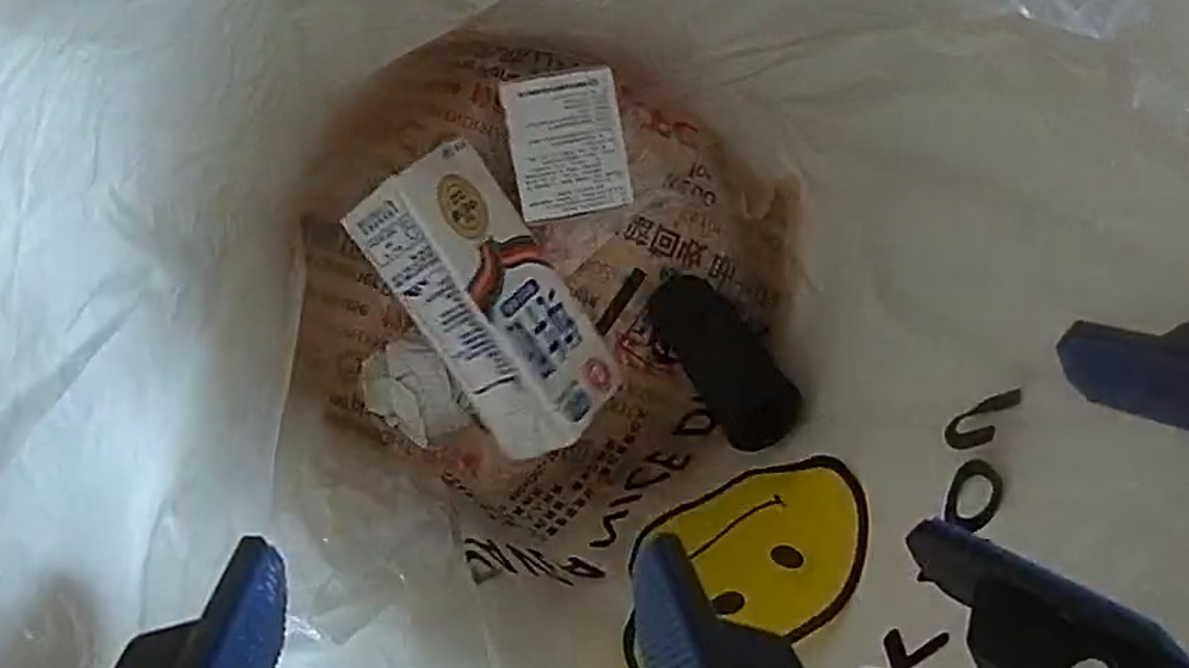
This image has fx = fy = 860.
How wide is the black rolled-up sock, so I know how far to open the claw in cm? A rough figure will do.
4

Please determine how far apart the white milk carton at pixel (x=480, y=313) and the brown printed paper bag at pixel (x=696, y=206) are. Answer in cm. A rough figure will do.
12

Is the white bin nearer the camera than the brown printed paper bag, or is it the reverse?
white bin

